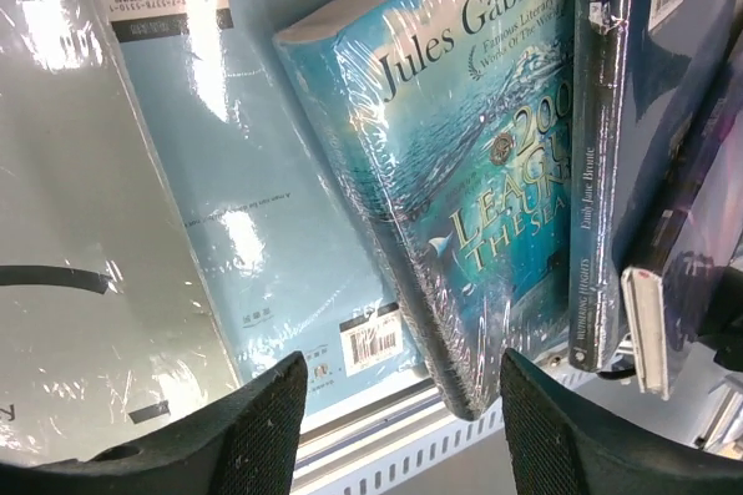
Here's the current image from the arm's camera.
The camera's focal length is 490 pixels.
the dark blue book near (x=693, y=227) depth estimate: 25.2 centimetres
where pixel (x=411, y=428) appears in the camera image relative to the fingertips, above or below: below
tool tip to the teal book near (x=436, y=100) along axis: 7.2 centimetres
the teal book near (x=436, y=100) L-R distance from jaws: 1.2 centimetres to the right
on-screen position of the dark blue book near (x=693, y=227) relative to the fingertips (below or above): above
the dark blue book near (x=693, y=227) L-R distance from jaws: 15.1 centimetres to the right
